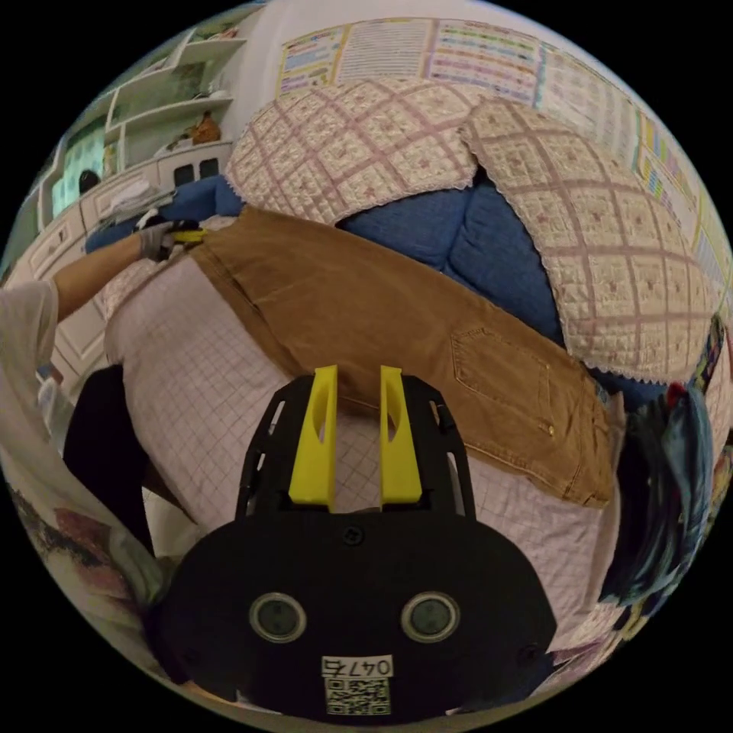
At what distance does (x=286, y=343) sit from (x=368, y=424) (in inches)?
6.84

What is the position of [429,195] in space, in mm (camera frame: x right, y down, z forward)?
(150, -442, 414)

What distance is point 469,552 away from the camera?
1.58 inches

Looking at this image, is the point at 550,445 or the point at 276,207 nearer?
the point at 550,445

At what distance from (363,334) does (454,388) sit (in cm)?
16.9

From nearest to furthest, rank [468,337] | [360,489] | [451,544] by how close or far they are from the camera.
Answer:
1. [451,544]
2. [360,489]
3. [468,337]

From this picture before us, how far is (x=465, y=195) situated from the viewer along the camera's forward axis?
0.416 metres

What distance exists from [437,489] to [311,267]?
0.500 metres

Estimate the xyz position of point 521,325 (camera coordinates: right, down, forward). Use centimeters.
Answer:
(34.6, -10.7, 40.7)

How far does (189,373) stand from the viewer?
25.9 centimetres

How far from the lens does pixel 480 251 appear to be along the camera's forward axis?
1.447 feet

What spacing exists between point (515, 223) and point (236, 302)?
0.630 meters

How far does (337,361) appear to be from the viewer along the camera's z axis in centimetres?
30.4

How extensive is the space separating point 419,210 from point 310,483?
1.967 ft

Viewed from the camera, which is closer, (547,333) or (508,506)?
(508,506)

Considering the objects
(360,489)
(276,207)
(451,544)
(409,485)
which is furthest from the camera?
(276,207)

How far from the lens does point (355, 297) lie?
402 millimetres

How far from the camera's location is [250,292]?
0.378 metres

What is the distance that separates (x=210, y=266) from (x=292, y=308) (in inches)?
12.85

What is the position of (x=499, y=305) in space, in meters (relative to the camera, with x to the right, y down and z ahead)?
(0.336, -0.174, 0.477)

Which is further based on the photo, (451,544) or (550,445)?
(550,445)

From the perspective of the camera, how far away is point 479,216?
1.356 feet

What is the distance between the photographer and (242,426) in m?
0.230
